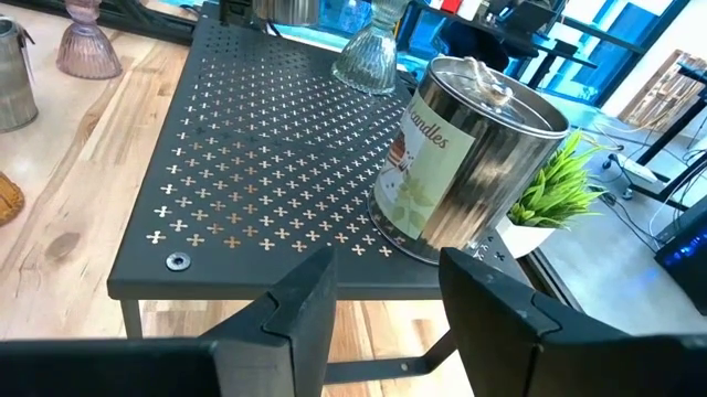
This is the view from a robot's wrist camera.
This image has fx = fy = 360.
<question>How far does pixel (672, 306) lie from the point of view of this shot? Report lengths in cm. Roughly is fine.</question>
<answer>202 cm.</answer>
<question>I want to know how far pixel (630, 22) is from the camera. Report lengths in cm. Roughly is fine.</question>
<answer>358 cm.</answer>
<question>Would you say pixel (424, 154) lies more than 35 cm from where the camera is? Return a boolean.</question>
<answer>False</answer>
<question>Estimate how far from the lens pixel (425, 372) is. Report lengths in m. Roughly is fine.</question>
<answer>0.30 m.</answer>
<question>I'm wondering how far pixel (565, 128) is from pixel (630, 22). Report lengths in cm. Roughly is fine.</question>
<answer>465 cm.</answer>
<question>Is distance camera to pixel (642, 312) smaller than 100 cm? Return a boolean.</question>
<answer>False</answer>
